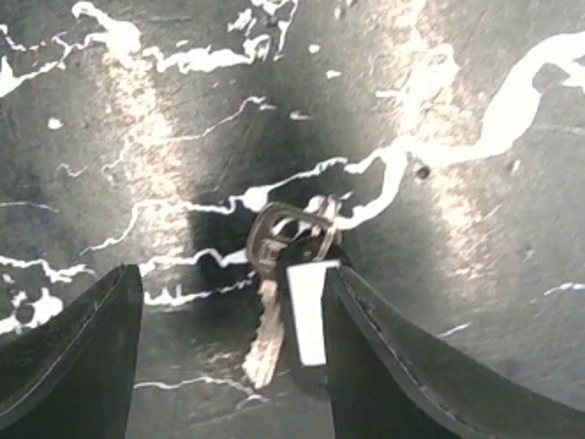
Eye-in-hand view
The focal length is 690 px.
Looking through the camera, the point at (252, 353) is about 7.8 inches away.
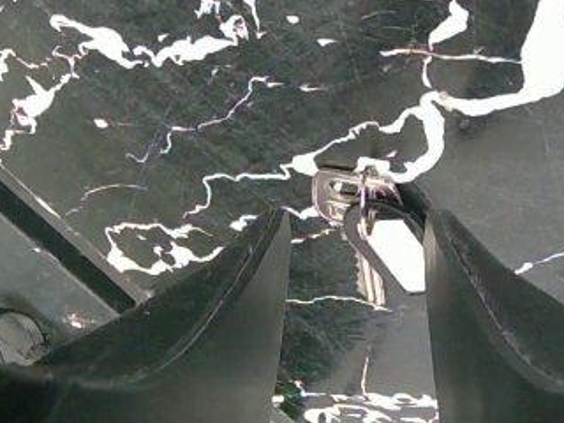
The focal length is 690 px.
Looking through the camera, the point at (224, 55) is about 6.3 inches away.
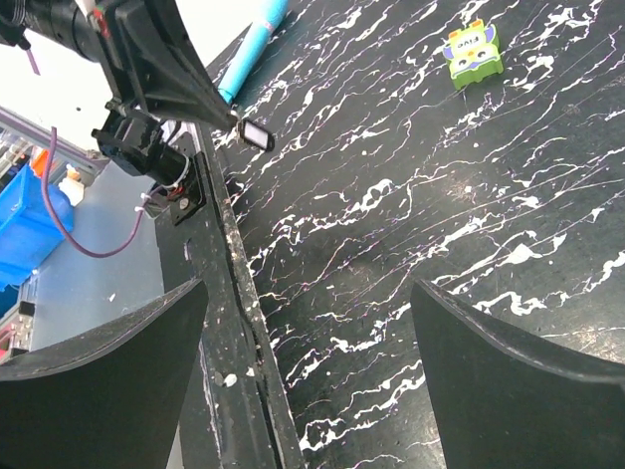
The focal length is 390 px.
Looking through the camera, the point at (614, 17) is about 14.0 inches away.
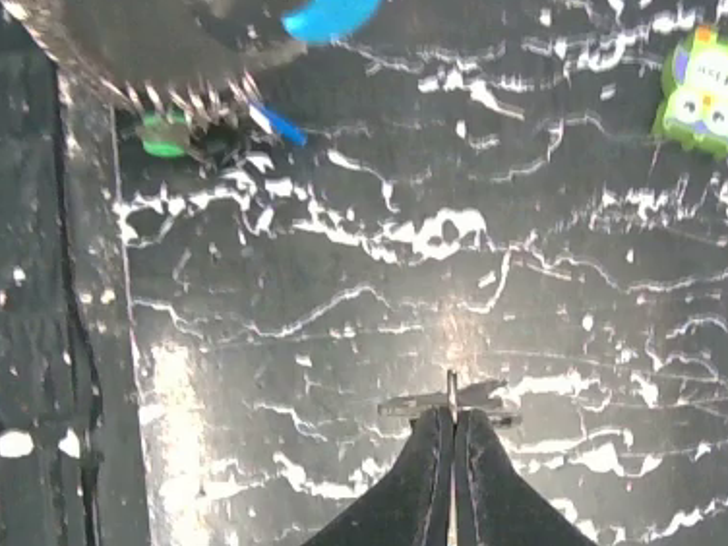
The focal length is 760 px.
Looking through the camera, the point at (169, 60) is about 12.3 inches away.
